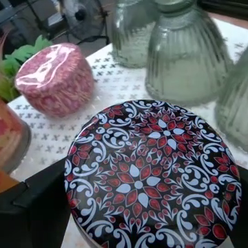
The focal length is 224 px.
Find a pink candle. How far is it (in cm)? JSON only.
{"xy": [54, 78], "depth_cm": 17.0}
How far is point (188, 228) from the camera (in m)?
0.063
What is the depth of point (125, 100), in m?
0.188
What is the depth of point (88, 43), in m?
2.551
